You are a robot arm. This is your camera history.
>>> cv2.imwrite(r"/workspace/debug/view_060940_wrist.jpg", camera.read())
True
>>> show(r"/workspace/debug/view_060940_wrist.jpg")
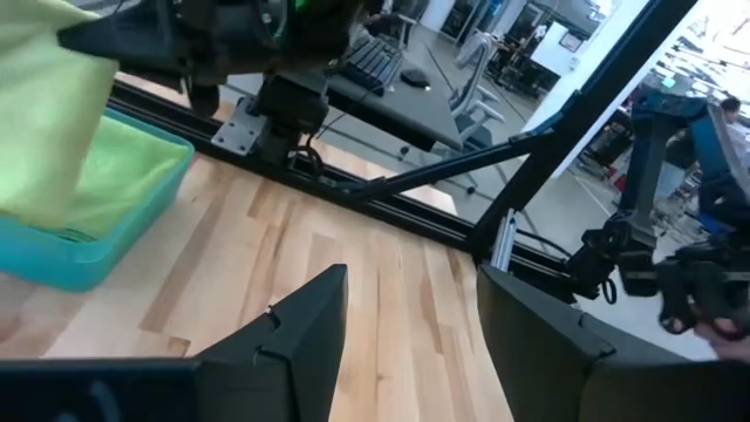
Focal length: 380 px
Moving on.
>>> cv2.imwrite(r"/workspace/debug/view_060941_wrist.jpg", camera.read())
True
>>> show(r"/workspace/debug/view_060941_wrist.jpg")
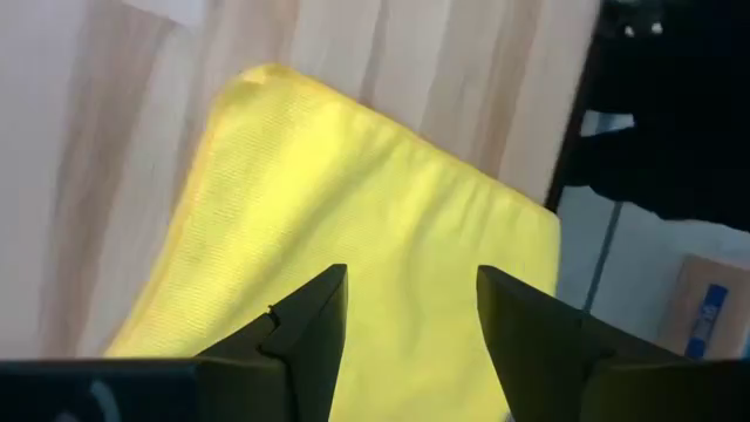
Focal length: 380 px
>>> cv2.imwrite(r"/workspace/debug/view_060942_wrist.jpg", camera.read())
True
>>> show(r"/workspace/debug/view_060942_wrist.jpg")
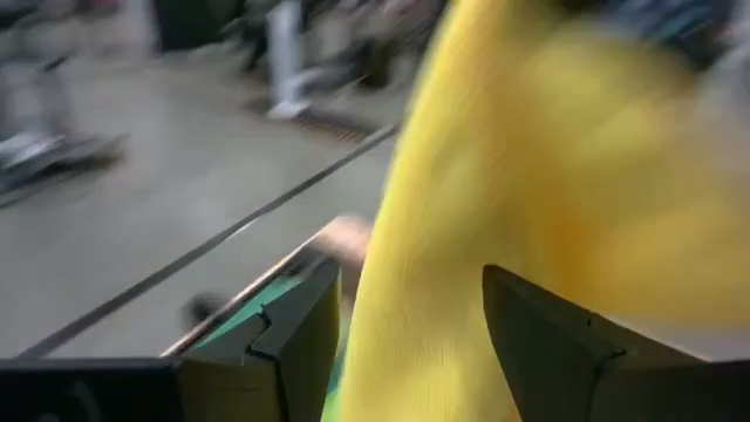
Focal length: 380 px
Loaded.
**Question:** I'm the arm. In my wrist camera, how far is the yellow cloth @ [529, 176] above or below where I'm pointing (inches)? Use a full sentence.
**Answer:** In the end effector frame, the vertical misalignment between the approach axis and the yellow cloth @ [529, 176] is 1.1 inches up.

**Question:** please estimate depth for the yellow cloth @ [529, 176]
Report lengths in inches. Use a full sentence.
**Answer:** The photo places the yellow cloth @ [529, 176] at a depth of 4.4 inches.

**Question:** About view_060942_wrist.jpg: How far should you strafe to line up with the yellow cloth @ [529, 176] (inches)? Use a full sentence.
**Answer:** Measured left/right from the fingertips, the yellow cloth @ [529, 176] sits 1.3 inches to the right.

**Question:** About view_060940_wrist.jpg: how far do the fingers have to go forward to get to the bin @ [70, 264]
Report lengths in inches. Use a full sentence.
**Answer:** Counting only the direction the gripper points, the bin @ [70, 264] is ahead of the jaw tips by 6.2 inches.

